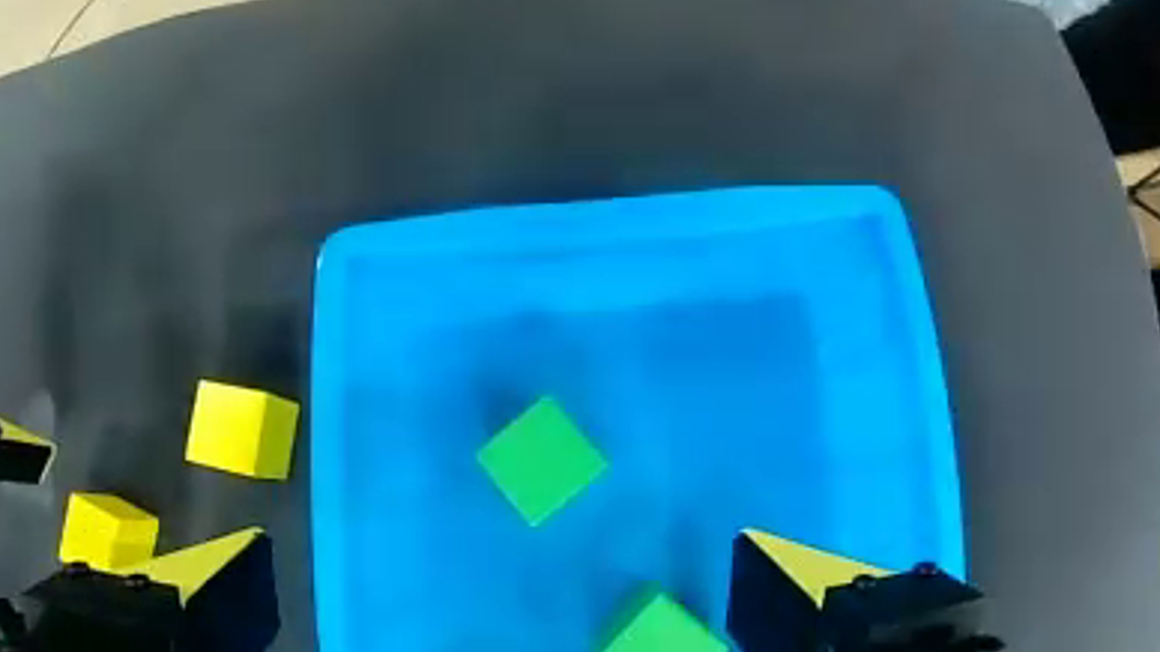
Query: the green cube near column 542, row 459, width
Measure in centimetres.
Result: 2.9 centimetres.
Query: Tell me the distance between the green cube near column 542, row 459 and the yellow cube near column 243, row 432. Measure in centimetres.
Result: 10.4 centimetres.
